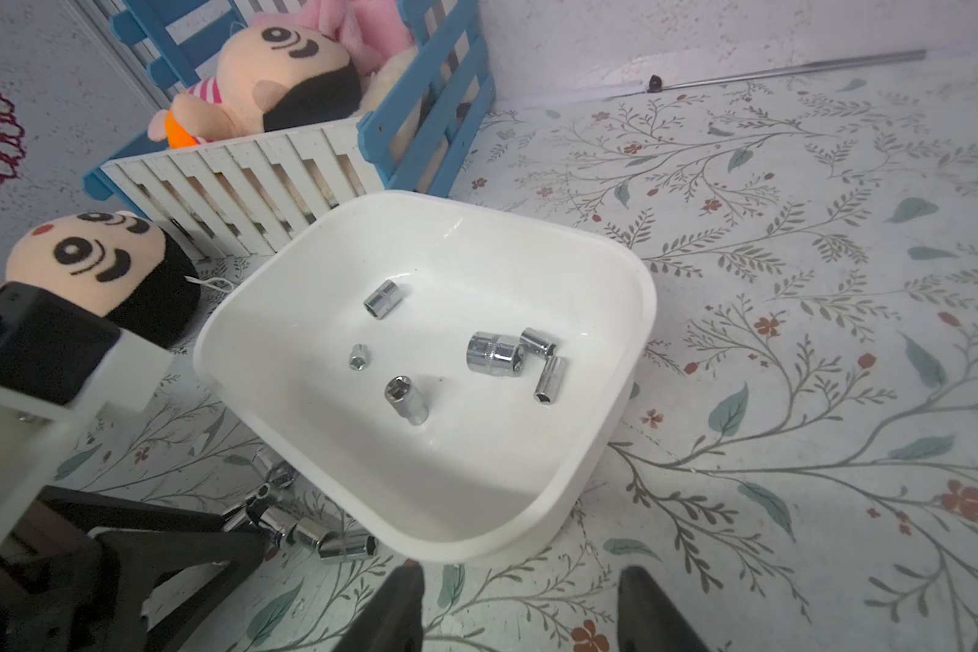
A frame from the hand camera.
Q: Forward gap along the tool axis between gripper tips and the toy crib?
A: Approximately 32.6 centimetres.
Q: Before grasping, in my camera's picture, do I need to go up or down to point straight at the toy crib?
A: Up.
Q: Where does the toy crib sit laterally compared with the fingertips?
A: 25.6 centimetres left.
